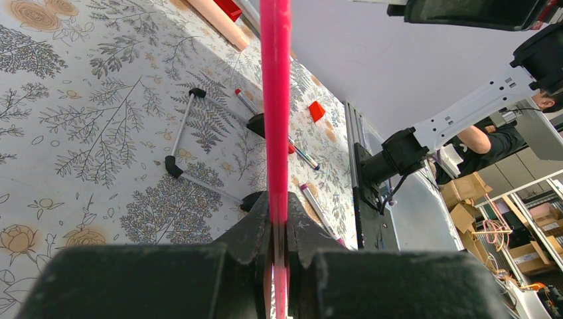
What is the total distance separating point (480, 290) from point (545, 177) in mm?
4543

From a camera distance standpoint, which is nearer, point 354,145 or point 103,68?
point 103,68

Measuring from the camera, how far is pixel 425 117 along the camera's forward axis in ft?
2.996

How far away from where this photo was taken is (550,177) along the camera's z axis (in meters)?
3.344

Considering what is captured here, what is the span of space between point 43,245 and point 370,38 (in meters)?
0.806

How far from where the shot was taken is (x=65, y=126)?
0.251m

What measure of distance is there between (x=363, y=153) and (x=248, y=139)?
37.8 centimetres

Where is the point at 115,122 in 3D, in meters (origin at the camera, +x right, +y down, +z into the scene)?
(-0.170, -0.041, 0.288)

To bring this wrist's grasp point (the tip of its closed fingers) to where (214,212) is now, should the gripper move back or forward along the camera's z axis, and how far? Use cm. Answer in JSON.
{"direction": "forward", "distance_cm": 16.7}

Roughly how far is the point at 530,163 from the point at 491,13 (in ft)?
13.604

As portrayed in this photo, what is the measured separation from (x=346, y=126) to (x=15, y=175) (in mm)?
691

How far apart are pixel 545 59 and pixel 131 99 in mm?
589

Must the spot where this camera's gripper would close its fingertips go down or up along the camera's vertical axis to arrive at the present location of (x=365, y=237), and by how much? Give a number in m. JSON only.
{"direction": "down", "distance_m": 0.117}

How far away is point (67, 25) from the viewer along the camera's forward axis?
311 millimetres

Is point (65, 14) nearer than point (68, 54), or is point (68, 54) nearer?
point (68, 54)

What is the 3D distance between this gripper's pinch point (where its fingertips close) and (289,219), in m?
0.047

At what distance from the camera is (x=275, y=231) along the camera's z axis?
4.11 inches

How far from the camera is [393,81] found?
2.772 feet

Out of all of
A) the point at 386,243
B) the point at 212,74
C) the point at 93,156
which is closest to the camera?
the point at 93,156

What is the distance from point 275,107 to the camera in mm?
68

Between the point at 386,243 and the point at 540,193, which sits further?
the point at 540,193

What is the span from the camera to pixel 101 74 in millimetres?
307

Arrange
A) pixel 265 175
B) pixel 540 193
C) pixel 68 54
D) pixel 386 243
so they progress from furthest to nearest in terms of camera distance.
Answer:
pixel 540 193
pixel 386 243
pixel 265 175
pixel 68 54

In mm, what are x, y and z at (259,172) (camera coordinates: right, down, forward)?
(-34, 14, 407)

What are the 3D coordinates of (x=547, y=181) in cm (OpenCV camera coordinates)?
(324.8, 22.7, 346.7)

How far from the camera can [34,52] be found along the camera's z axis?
0.268 meters

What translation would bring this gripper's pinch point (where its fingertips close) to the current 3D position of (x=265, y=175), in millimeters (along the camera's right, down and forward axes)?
(-23, 0, 264)
